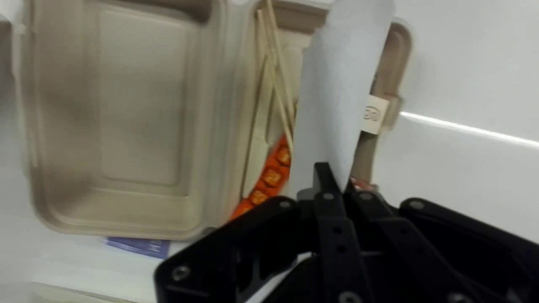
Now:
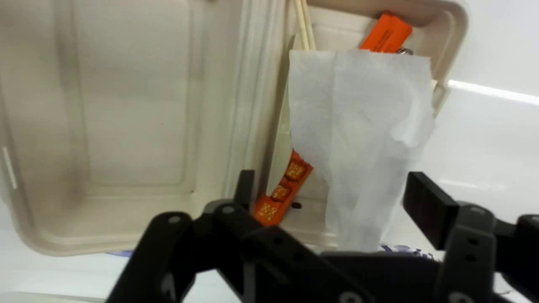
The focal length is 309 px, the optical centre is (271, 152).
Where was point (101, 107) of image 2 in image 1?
[113, 111]
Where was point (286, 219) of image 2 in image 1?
hidden
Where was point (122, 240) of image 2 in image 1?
[120, 227]
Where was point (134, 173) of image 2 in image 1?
[135, 169]
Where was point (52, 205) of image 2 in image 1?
[63, 189]
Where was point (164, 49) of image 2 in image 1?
[167, 64]
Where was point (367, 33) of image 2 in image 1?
hidden
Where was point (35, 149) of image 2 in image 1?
[56, 138]
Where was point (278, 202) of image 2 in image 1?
hidden
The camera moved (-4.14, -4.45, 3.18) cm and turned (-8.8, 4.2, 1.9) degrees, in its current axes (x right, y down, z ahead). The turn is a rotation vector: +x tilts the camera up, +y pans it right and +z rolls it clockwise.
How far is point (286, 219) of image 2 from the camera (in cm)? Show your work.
Same point in image 1: hidden, so can't triangulate
Depth ~ 30.9 cm
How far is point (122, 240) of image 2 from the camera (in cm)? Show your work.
Same point in image 1: (120, 227)
Lens distortion: small
Corrected for the turn = (120, 227) rotated by (8.8, -4.2, -1.9) degrees = (97, 185)
Shift in y = 185 - 240 = -55 px
Pixels from centre = 185 - 152 = 33 px
Depth = (focal length * move down - pixels from centre * move ahead) / shift = (309 * (-4.45) - 33 * 3.18) / (-55) = (-1375.05 - 104.94) / (-55) = -1479.99 / (-55) = 26.9 cm
